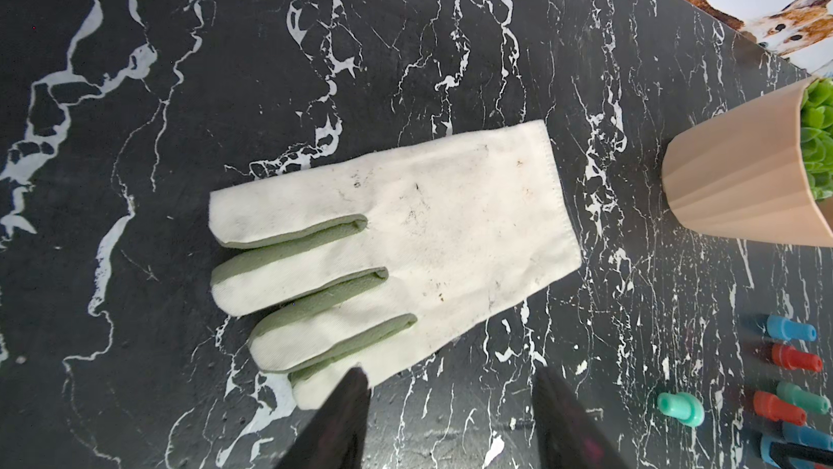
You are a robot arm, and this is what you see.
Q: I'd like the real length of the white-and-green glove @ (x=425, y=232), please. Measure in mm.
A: That's around 257 mm.
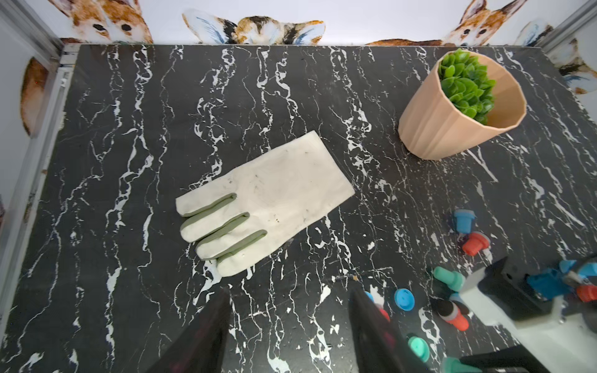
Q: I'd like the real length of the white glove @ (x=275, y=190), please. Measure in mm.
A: That's around 248 mm.
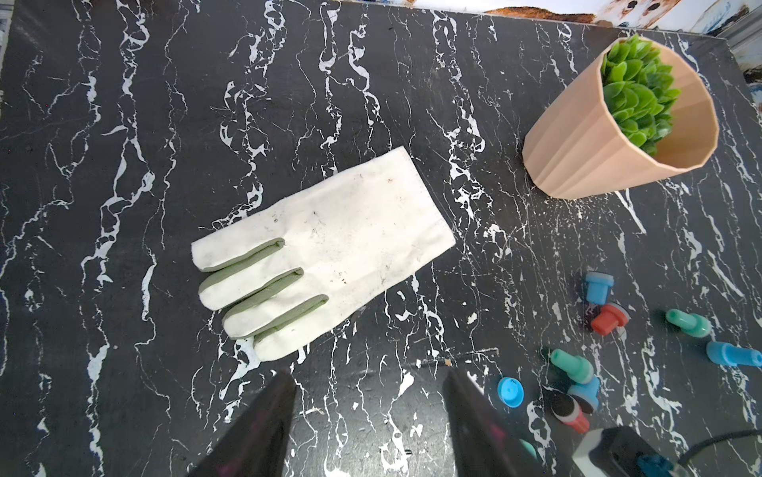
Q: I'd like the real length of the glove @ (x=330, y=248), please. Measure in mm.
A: That's around 249 mm.
